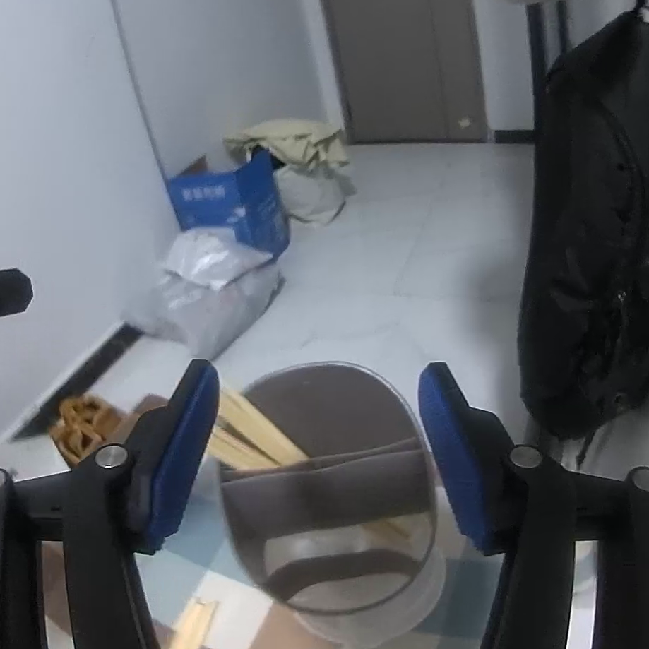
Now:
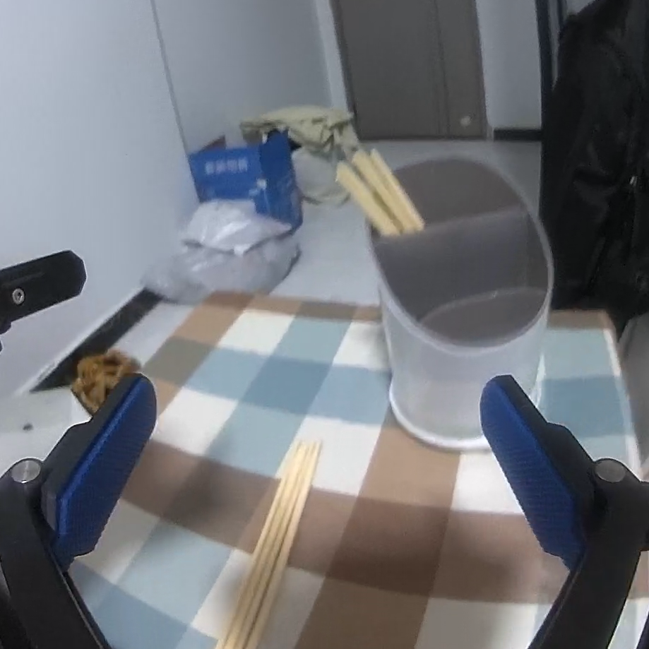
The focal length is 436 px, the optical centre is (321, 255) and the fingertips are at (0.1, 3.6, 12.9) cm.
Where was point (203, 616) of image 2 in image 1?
out of view
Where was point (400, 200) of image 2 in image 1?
[266, 430]
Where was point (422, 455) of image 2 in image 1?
[304, 642]
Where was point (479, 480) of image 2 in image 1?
out of view
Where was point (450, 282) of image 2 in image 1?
[316, 513]
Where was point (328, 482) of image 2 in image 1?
[218, 644]
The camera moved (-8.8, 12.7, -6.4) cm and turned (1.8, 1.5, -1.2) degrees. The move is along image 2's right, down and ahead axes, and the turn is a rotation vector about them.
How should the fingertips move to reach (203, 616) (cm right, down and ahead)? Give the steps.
Same point in image 1: out of view, so can't triangulate
Estimated depth ≈ 17.5 cm
Right of the camera ≈ -6.7 cm
Down from the camera ≈ 20.4 cm
From the fingertips = (right, down, depth) − fingertips = (-6.7, 20.4, 17.5) − (0.1, 3.6, 12.9) = (-6.8, 16.8, 4.6) cm
Between the fingers? no
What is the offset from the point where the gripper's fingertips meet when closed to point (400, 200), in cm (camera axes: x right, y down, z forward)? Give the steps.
Same point in image 1: (266, 430)
Lens distortion: small
With the camera's turn undone = (266, 430) rotated by (-1.8, -1.5, 1.2) degrees = (250, 445)
Parallax in y = 445 − 200 = 245 px
Pixels from centre = 445 − 255 = 190 px
Depth = (focal length × move down − pixels from centre × move ahead) ÷ parallax = (436 × 12.7 − 190 × (-6.4)) ÷ 245 = (5537.2 − (-1216)) ÷ 245 = 6753.2 ÷ 245 = 27.6 cm
Right of the camera ≈ 5.1 cm
Down from the camera ≈ -3.6 cm
From the fingertips = (right, down, depth) − fingertips = (5.1, -3.6, 27.6) − (0.1, 3.6, 12.9) = (5.0, -7.2, 14.7) cm
Between the fingers? no
